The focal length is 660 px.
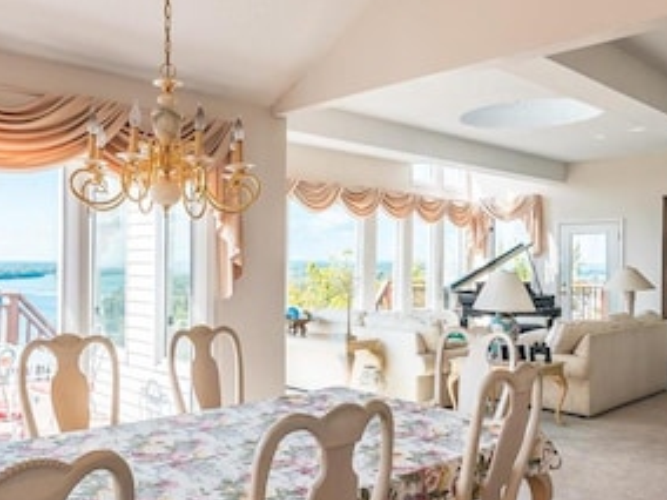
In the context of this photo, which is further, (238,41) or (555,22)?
(238,41)

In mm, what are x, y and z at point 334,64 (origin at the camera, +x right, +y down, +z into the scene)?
(-21, -1143, 4245)

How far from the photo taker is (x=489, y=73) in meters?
5.54

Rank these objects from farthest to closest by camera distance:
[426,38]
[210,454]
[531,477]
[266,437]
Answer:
[426,38] → [531,477] → [210,454] → [266,437]

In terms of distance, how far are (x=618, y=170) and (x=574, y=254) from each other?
4.64 feet

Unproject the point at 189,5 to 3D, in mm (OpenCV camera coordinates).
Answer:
(-782, -1283, 3526)

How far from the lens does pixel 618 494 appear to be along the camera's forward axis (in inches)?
158

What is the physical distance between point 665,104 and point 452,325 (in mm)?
2682

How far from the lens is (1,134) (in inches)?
125

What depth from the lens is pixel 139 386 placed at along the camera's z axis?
413 centimetres

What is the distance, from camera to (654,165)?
1033 cm

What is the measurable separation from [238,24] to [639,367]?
5.13 meters

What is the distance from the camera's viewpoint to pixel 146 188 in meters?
2.19

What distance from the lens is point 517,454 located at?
2.25 metres

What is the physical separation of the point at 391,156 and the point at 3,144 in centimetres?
516

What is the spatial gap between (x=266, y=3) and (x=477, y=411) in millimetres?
2629

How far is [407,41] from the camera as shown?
381cm

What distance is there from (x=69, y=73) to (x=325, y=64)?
5.18 ft

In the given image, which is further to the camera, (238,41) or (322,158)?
(322,158)

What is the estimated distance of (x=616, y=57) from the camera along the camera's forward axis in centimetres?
518

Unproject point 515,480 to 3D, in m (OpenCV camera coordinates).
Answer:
(0.59, 0.77, 2.24)

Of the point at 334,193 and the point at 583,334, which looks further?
the point at 334,193

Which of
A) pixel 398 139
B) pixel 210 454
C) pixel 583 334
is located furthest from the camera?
pixel 398 139
